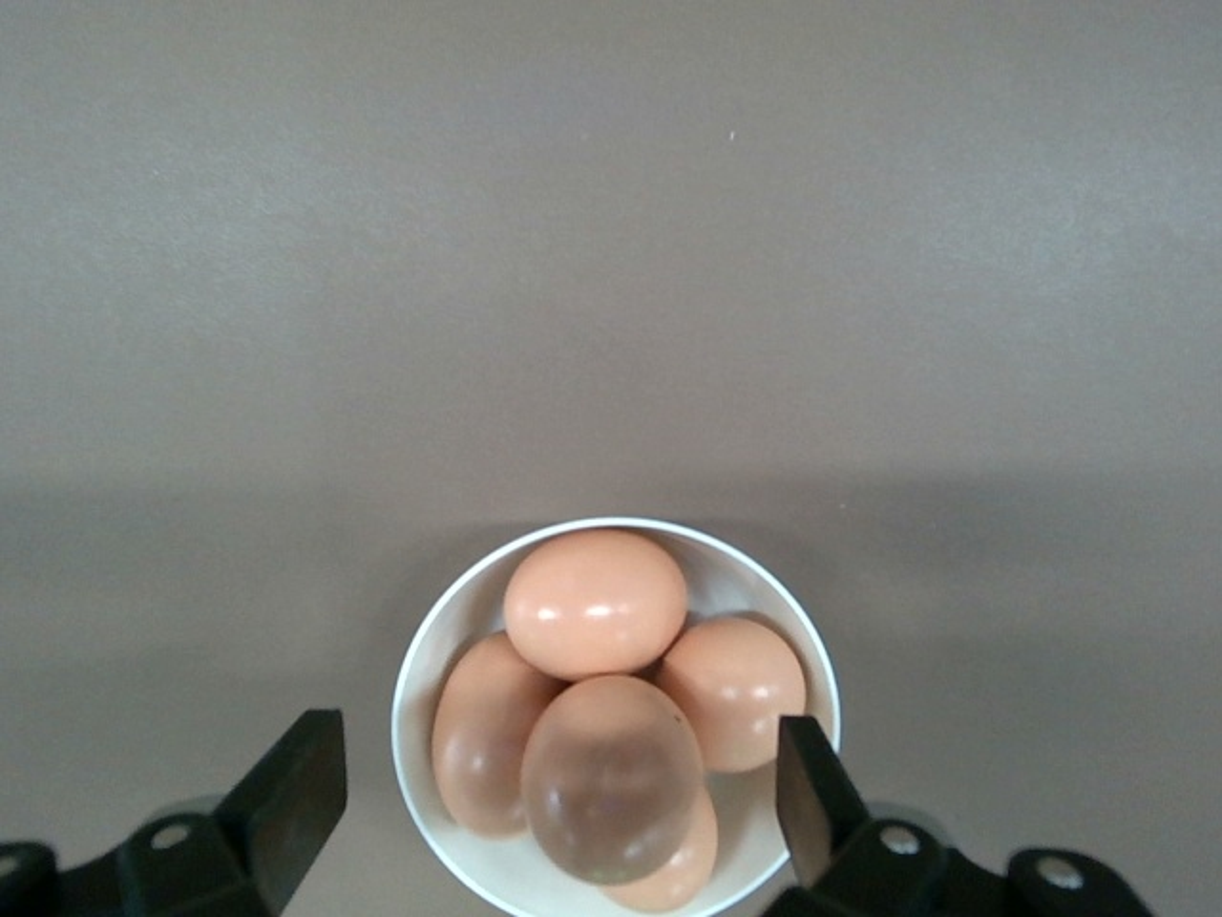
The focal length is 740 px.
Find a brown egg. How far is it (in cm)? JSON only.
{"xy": [596, 600], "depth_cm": 18.9}
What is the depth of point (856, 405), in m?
0.23
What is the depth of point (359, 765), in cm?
24.1
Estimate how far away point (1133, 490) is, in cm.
23.6
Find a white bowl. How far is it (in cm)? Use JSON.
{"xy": [510, 874], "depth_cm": 20.8}
